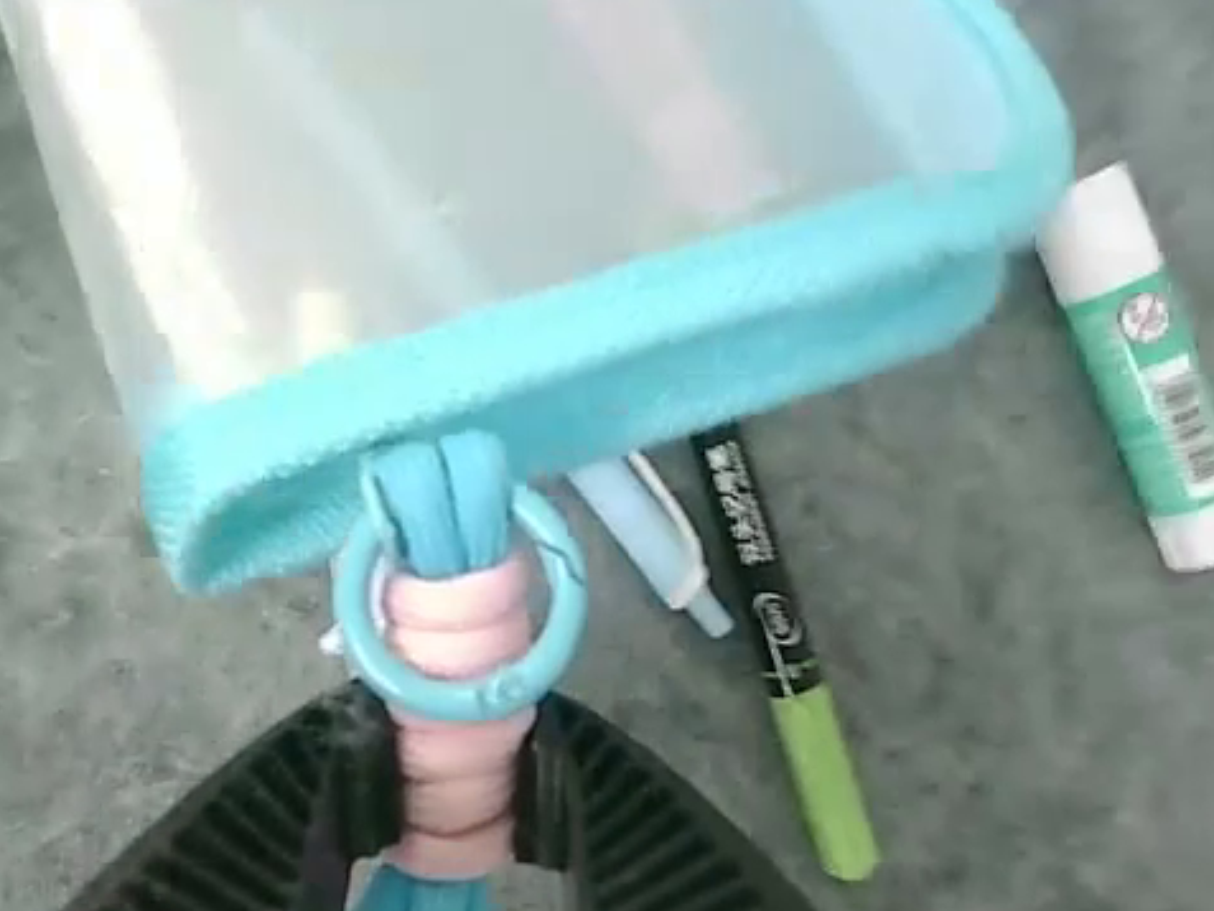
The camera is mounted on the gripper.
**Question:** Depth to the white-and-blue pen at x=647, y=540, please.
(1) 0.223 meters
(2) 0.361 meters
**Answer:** (1) 0.223 meters

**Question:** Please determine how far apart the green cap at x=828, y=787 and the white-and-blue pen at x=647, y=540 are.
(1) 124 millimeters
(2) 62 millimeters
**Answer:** (2) 62 millimeters

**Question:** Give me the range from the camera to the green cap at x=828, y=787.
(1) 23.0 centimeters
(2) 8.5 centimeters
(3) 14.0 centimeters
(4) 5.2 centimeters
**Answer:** (1) 23.0 centimeters

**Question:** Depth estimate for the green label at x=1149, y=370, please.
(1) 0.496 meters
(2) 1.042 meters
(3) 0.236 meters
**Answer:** (3) 0.236 meters

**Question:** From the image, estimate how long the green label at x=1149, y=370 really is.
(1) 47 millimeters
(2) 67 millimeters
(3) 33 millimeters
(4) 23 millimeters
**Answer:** (1) 47 millimeters

